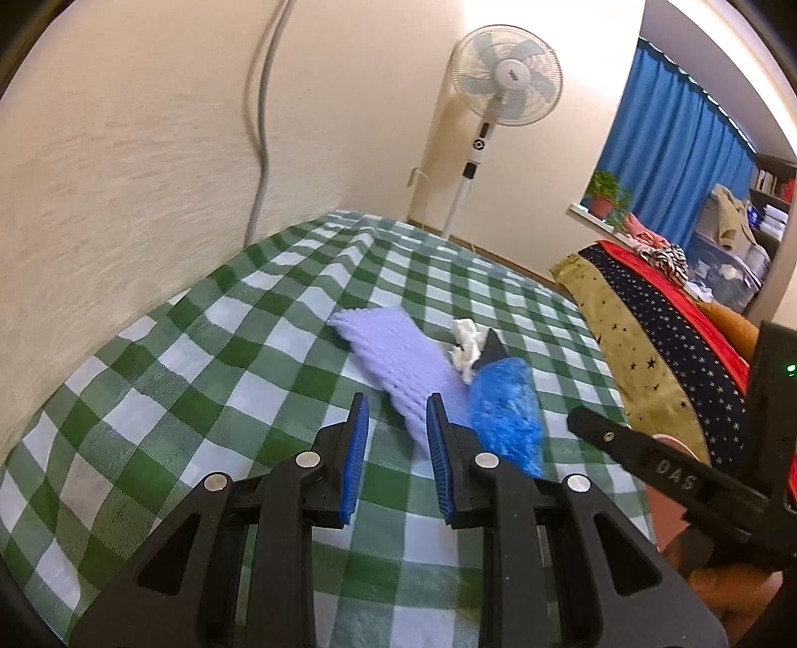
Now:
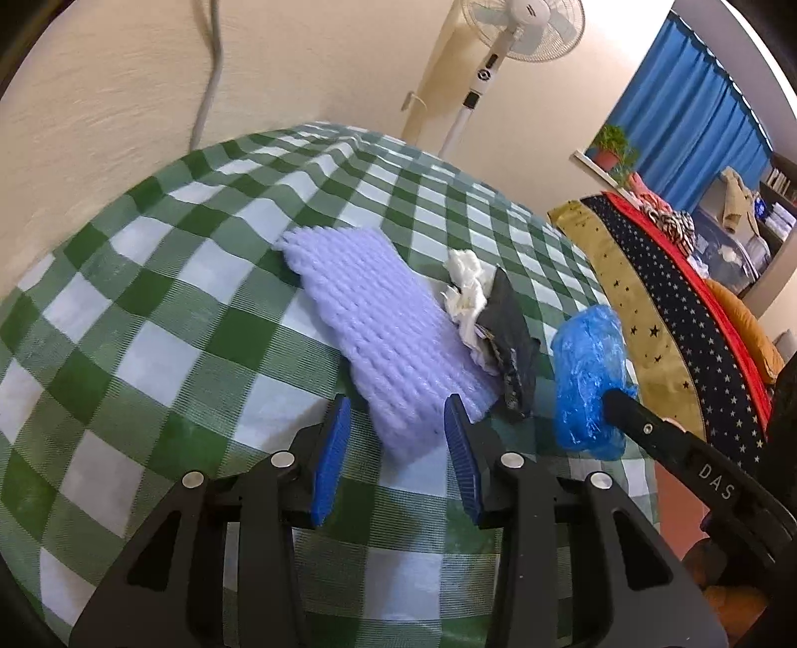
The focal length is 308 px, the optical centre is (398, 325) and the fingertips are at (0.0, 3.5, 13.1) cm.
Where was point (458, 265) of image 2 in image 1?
[459, 330]
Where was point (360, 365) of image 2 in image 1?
[397, 395]
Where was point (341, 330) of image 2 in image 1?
[382, 375]
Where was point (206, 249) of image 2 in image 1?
[281, 324]
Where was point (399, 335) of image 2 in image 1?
[421, 378]
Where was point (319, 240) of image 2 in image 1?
[359, 317]
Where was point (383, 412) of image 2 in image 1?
[412, 425]
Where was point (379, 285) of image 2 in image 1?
[404, 347]
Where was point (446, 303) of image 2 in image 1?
[452, 358]
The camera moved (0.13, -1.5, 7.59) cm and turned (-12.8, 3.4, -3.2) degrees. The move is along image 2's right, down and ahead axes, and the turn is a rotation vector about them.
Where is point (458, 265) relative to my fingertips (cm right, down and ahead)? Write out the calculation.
In image 1: (459, 330)
Lens distortion: small
Corrected for the turn = (459, 330) rotated by (12.8, -3.4, 3.2) degrees = (443, 264)
Parallax in x = 443 - 458 = -15 px
Pixels from centre = 443 - 398 = 45 px
Depth = (focal length × move right - pixels from centre × move ahead) / parallax = (308 × 0.13 - 45 × 7.59) / (-15) = (40.04 - 341.55) / (-15) = -301.51 / (-15) = 20.1 cm
Right of the camera = (x - centre x) × depth / focal length = (458 - 398) × 20.1 / 308 = 3.9 cm
Down from the camera = (y - centre y) × depth / focal length = (265 - 325) × 20.1 / 308 = -3.9 cm
Offset = (right, down, depth) - fingertips = (3.9, -3.9, 20.1) - (0.0, 3.5, 13.1) = (3.9, -7.4, 7.0) cm
Between the fingers? no
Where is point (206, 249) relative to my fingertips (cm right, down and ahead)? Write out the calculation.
In image 1: (281, 324)
Lens distortion: too large to triangulate
Estimated depth ≈ 13.9 cm
Right of the camera ≈ -10.4 cm
Down from the camera ≈ -4.1 cm
Offset = (right, down, depth) - fingertips = (-10.4, -4.1, 13.9) - (0.0, 3.5, 13.1) = (-10.4, -7.6, 0.8) cm
Between the fingers? no
